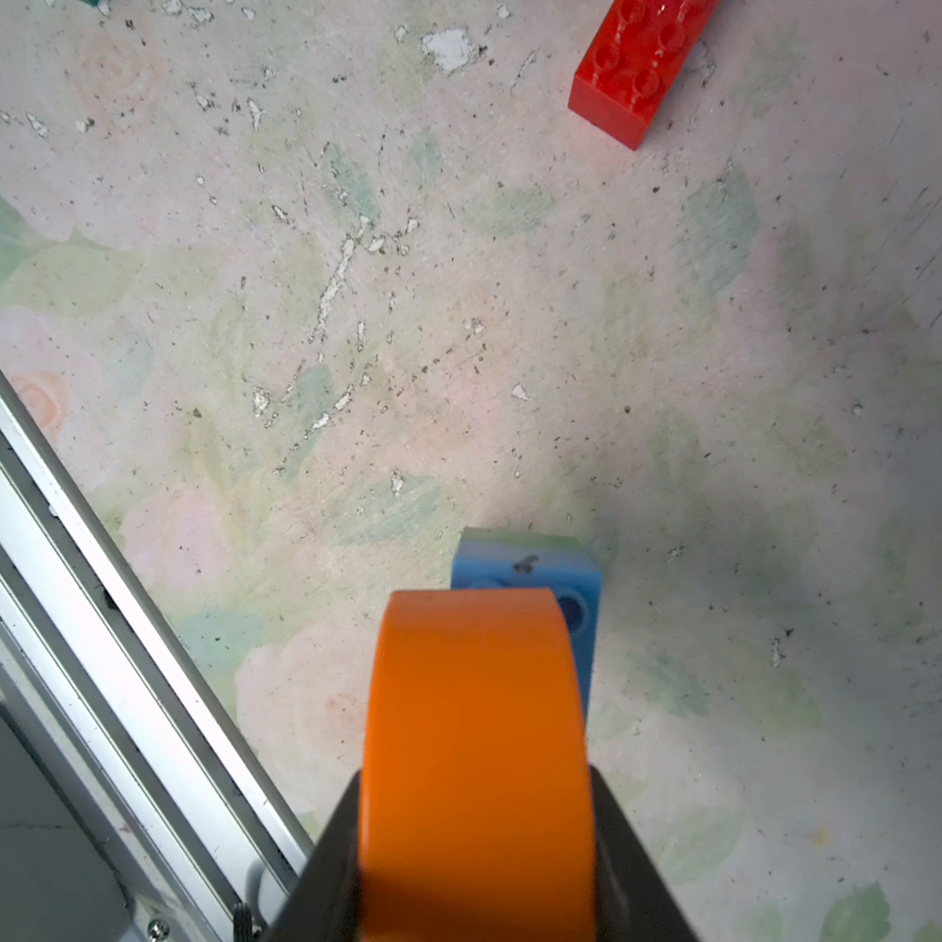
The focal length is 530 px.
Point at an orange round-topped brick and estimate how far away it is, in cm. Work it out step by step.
Pixel: (474, 841)
Edge pixels: (363, 765), (586, 765)
Apparent span = 586 - 363 = 223 px
True span: about 3.1 cm
Distance from the camera = focal length * true span / apparent span = 530 * 3.1 / 223 = 7.4 cm
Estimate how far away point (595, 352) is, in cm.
22.0
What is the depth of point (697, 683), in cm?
23.1
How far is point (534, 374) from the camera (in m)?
0.222
